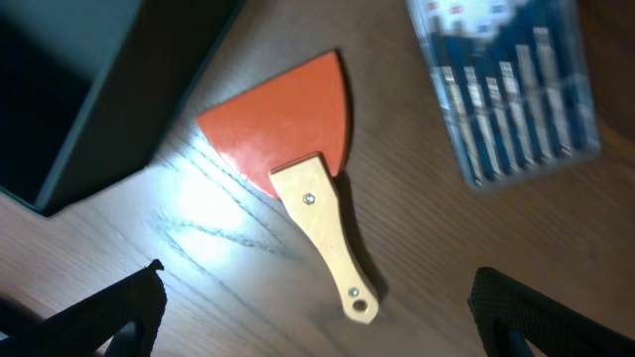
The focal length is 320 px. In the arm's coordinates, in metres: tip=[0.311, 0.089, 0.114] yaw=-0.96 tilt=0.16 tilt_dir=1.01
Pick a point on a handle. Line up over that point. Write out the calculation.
Handle: at (303, 183)
Spot straight below the gripper: (326, 183)
Error right in the picture ≈ -0.015 m
Error up in the picture ≈ 0.000 m
Picture right, in the arm's axes = (cos(yaw), sin(yaw)) = (cos(-0.96), sin(-0.96)) = (0.574, -0.819)
Picture up, in the arm's axes = (-sin(yaw), cos(yaw)) = (0.819, 0.574)
Move = error right × picture right + error up × picture up = -0.015 × (0.574, -0.819) + 0.000 × (0.819, 0.574) = (-0.009, 0.012) m
New position = tip + move = (0.311, 0.089) + (-0.009, 0.012) = (0.302, 0.101) m
Length of the move = √((-0.009)² + 0.012²) = 0.015 m
Lined up to begin with (within 0.02 m)? 0.015 < 0.02, so yes
